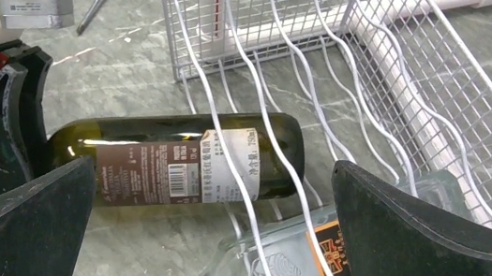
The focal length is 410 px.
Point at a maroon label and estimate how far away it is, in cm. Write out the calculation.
Location: (149, 171)
Edge pixels: (147, 143), (150, 204)
Apparent size = sqrt((150 - 147)**2 + (204 - 143)**2) = 61 px
Actual size ~ 4.9 cm
Distance = focal length * actual size / apparent size = 410 * 4.9 / 61 = 32.9 cm
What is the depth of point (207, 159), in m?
0.312
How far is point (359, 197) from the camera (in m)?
0.118
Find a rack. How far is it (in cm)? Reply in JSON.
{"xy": [356, 36], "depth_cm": 47.8}
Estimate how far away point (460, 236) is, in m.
0.077
